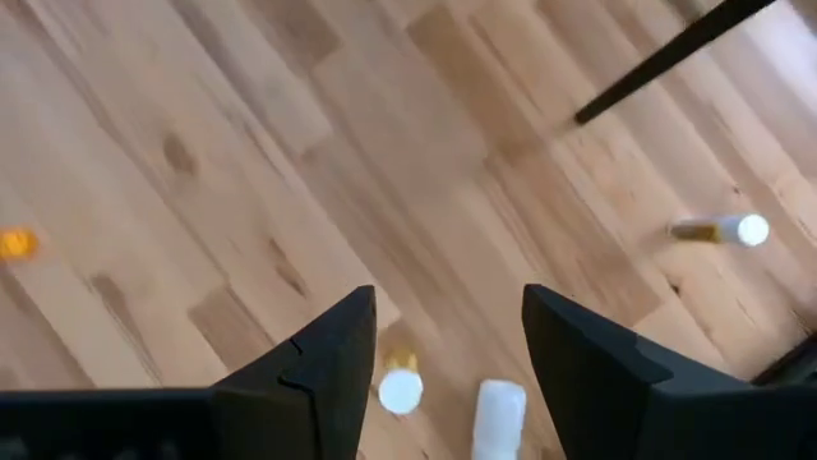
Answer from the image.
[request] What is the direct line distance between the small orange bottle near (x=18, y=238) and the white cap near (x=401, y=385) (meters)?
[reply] around 0.31 meters
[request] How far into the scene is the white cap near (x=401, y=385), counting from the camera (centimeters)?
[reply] around 25 centimeters
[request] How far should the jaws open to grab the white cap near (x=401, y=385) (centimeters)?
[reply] around 3 centimeters
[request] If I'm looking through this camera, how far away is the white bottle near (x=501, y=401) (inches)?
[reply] around 11 inches
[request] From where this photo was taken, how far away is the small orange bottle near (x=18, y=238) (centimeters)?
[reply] around 31 centimeters
